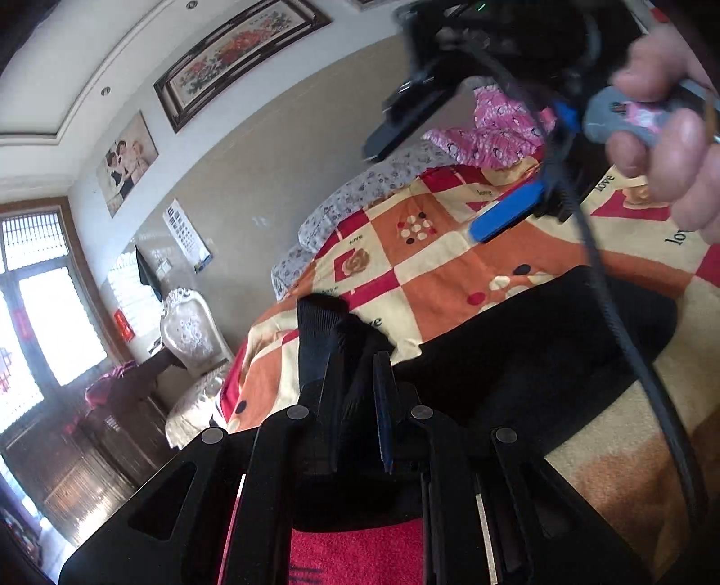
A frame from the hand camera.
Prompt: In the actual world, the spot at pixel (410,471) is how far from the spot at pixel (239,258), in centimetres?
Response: 171.5 centimetres.

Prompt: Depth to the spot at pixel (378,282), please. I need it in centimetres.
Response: 50.2 centimetres.

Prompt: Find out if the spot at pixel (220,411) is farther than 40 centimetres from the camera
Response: Yes.

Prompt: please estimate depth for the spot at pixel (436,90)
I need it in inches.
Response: 3.7 inches.

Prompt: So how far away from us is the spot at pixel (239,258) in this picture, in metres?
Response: 1.593 metres.

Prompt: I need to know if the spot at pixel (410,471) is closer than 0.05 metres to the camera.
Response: No.

